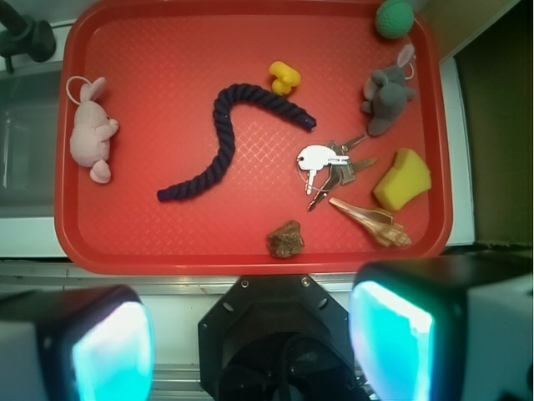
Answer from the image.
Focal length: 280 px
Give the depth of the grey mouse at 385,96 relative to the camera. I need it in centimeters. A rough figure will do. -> 25 cm
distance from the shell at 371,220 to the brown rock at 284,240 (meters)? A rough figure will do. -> 0.09 m
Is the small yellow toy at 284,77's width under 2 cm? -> no
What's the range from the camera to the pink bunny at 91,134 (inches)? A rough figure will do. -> 10 in
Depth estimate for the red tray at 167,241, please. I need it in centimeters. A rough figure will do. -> 28 cm
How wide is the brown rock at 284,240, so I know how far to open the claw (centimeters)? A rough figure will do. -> 3 cm
